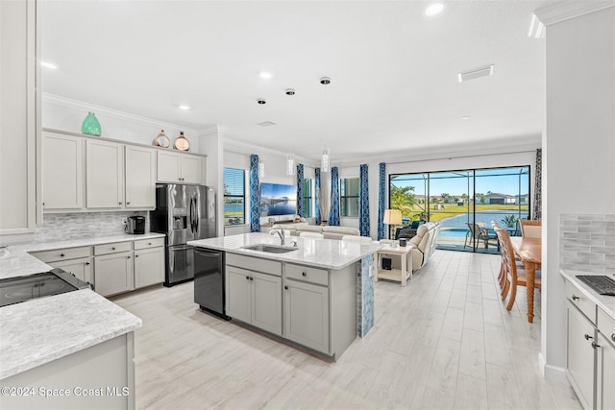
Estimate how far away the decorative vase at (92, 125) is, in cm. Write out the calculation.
Edge pixels: (91, 111), (91, 135)
Real size ≈ 33.1 cm
Apparent size = 135 - 111 = 24 px
Focal length ≈ 260 px
Distance = focal length * real size / apparent size = 260 * 33.1 / 24 = 358.6 cm
